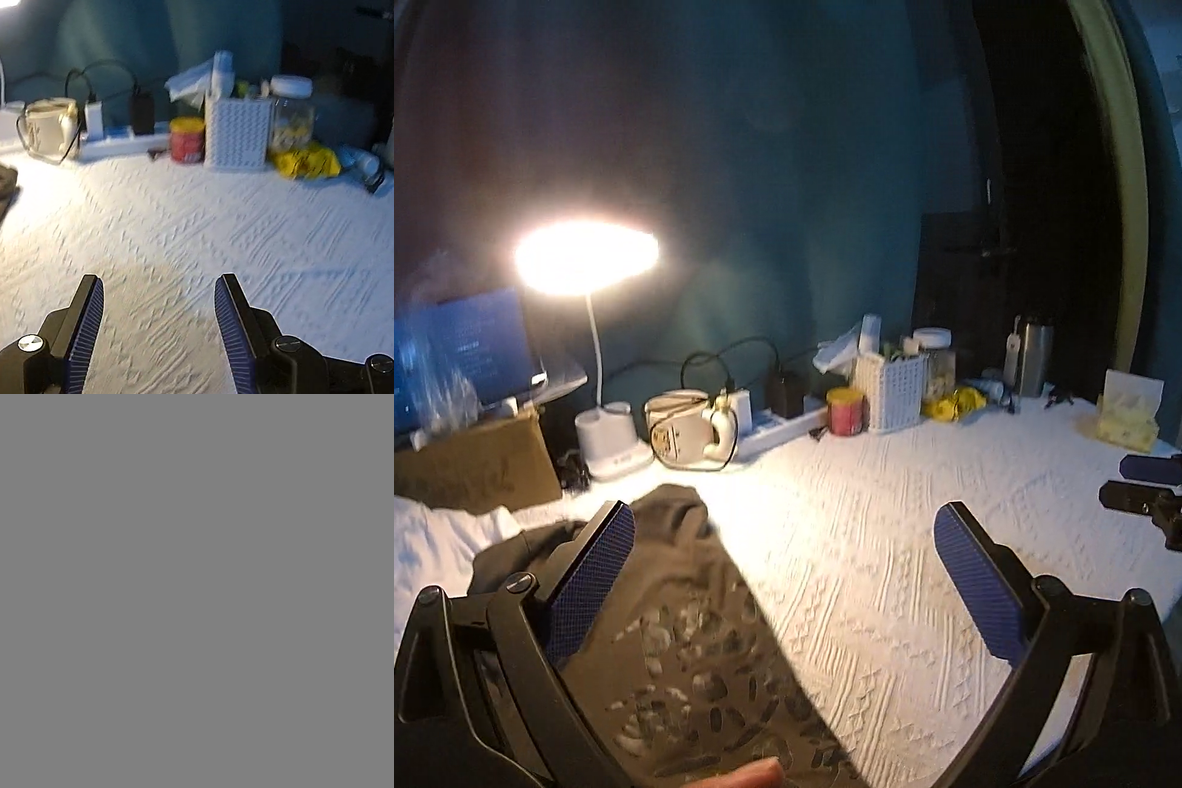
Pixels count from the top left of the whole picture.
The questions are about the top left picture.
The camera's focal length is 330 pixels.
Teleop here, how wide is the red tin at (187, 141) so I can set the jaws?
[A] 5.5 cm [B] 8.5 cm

[A]

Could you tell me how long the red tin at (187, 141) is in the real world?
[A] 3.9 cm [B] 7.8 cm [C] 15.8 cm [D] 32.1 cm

[B]

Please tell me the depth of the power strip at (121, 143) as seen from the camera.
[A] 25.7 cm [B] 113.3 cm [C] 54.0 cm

[C]

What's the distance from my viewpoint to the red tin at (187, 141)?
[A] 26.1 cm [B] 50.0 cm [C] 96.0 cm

[B]

